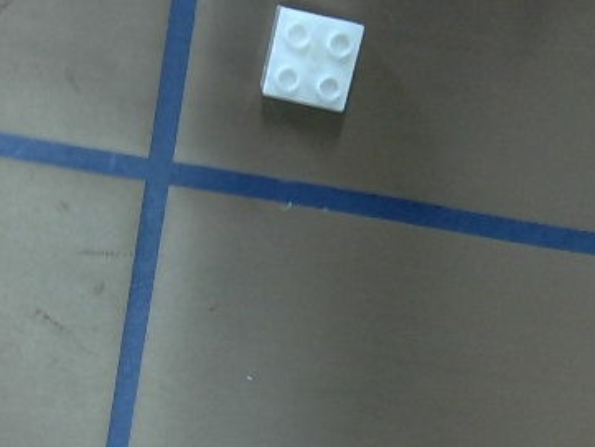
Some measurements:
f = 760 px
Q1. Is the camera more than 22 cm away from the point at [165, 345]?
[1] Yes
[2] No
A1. 1

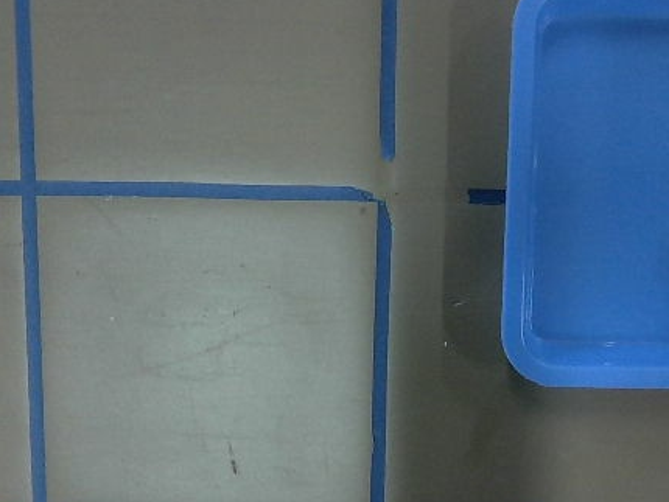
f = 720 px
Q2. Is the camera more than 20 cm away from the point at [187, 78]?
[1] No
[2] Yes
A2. 2

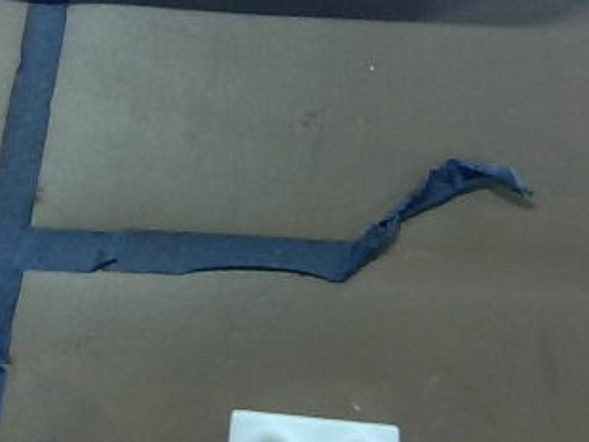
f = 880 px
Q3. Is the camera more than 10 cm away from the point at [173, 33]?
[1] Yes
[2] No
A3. 1

